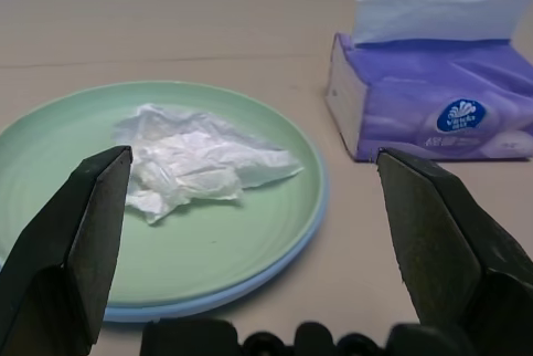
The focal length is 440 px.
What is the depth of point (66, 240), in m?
0.08
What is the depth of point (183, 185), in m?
0.23
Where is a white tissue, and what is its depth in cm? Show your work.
Position in the image: (192, 154)
Endpoints: (192, 110), (218, 198)
Apparent span = sqrt((218 - 192)**2 + (198 - 110)**2) = 92 px
True span ~ 5.3 cm
Distance from the camera = focal length * true span / apparent span = 440 * 5.3 / 92 = 25.3 cm
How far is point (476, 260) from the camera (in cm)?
7.5
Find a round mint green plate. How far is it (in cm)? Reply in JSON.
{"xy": [209, 247], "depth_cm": 21.1}
